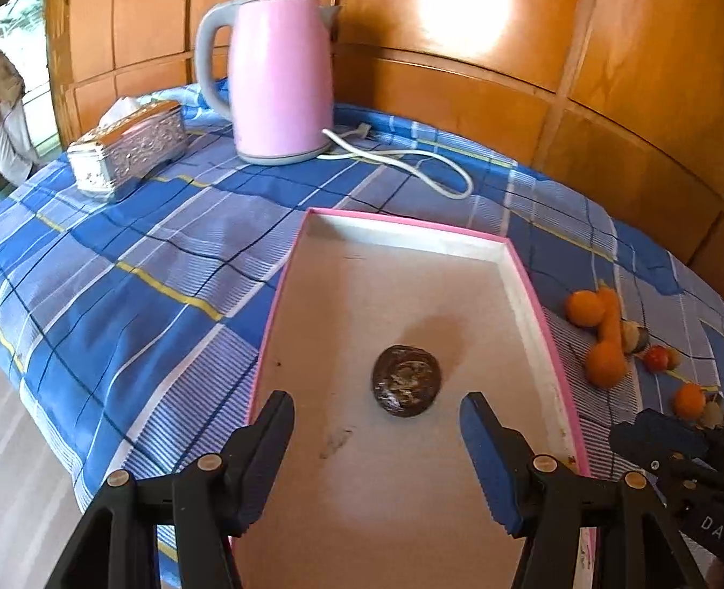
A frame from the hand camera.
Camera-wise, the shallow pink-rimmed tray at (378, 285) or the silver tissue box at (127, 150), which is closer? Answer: the shallow pink-rimmed tray
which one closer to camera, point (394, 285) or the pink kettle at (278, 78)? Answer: point (394, 285)
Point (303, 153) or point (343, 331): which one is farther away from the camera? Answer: point (303, 153)
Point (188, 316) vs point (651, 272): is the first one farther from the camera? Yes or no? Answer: no
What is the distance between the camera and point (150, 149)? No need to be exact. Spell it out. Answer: thirty-eight centimetres
